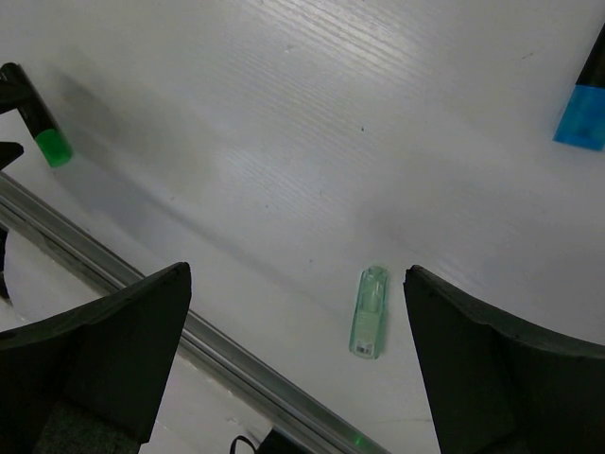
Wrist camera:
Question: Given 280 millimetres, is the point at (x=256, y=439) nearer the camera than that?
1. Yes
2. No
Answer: 2

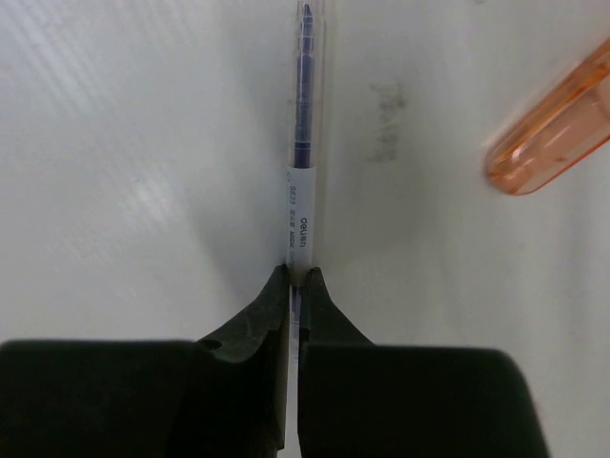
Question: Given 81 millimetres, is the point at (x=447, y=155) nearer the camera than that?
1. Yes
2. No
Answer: 2

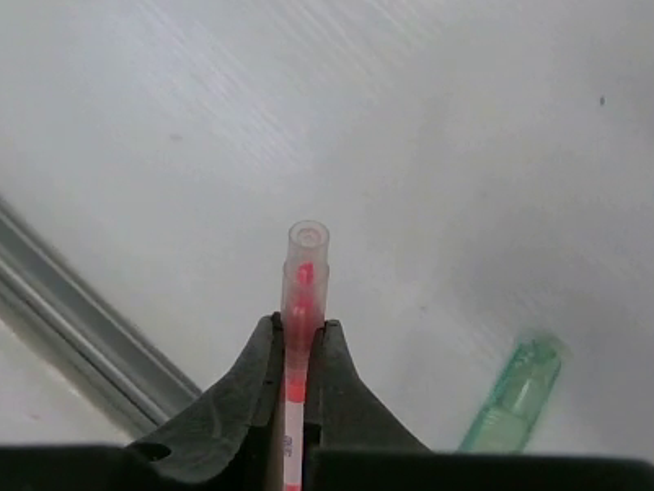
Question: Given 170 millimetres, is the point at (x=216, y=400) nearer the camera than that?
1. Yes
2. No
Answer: 1

